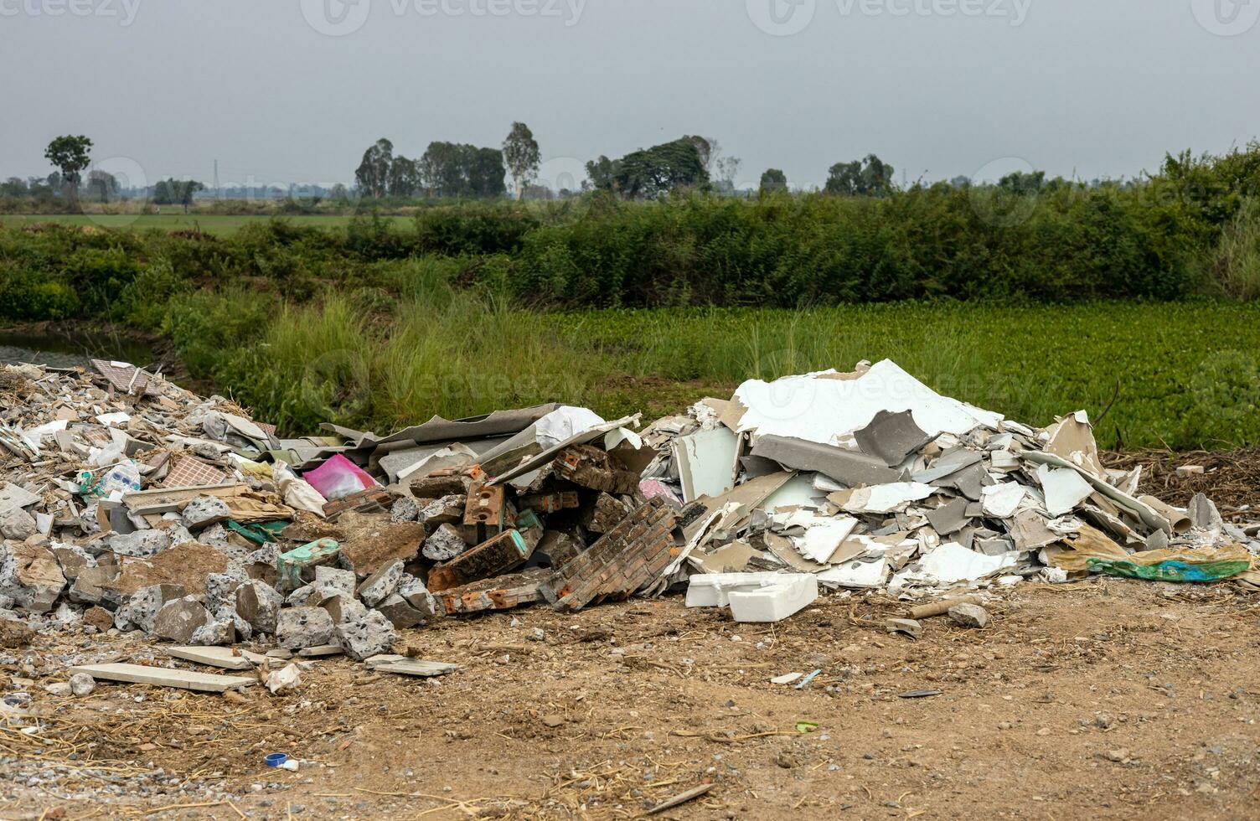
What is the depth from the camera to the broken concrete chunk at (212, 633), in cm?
489.5
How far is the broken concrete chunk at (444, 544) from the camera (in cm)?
587.9
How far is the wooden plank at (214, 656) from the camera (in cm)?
464.8
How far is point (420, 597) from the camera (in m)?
5.453
